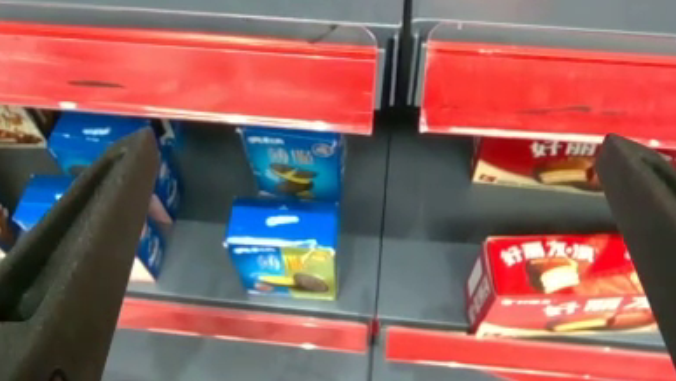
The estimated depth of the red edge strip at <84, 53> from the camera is 0.253 m.
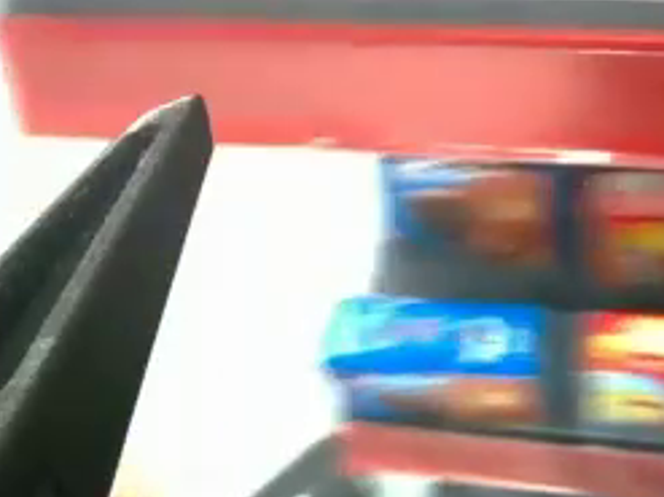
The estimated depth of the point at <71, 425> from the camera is 0.092 m.
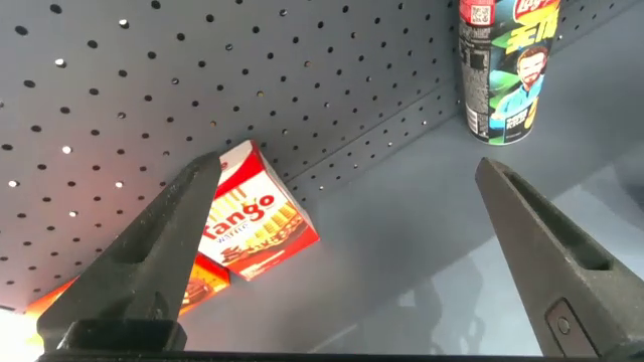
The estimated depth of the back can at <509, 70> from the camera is 0.305 m.
